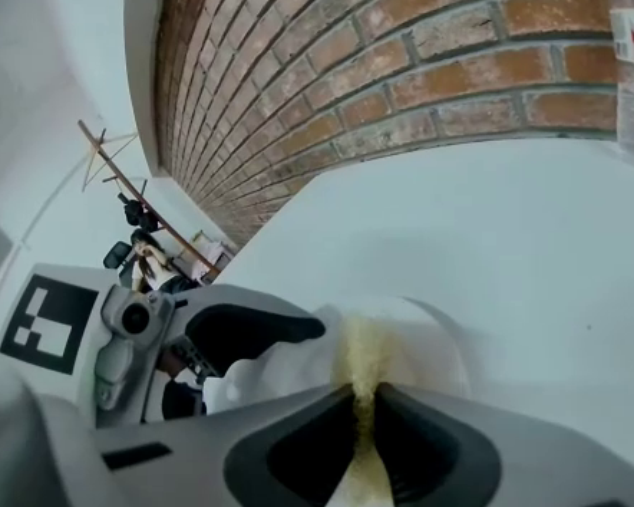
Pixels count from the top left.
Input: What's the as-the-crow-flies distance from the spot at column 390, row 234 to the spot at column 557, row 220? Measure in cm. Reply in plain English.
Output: It comes to 15.5 centimeters.
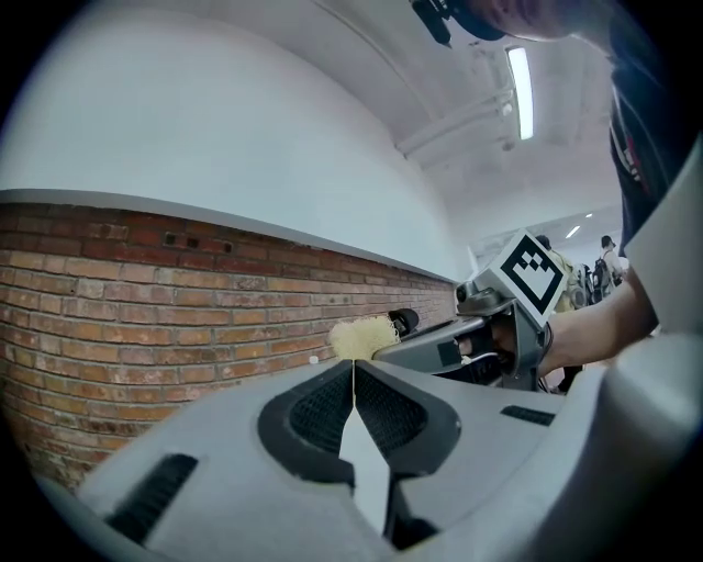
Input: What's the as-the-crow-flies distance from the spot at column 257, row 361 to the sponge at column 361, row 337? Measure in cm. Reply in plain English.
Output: It comes to 51.9 centimeters.
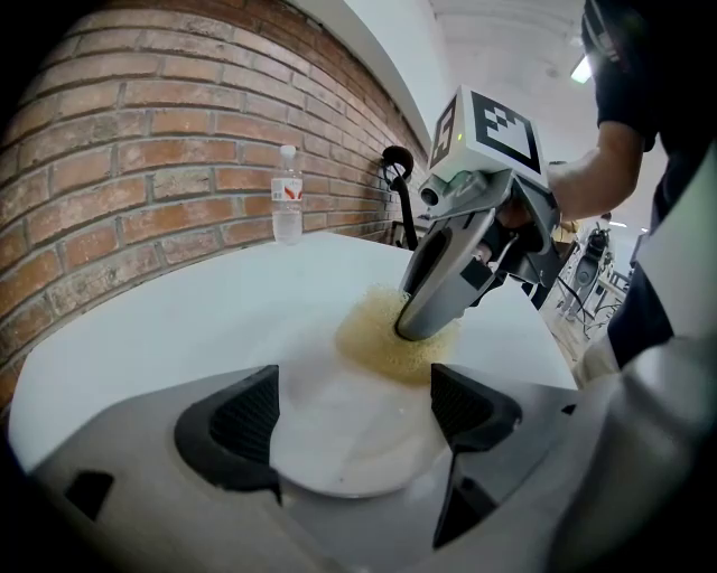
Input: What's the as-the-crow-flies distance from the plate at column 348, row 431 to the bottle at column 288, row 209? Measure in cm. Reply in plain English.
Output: It comes to 39.4 centimeters.
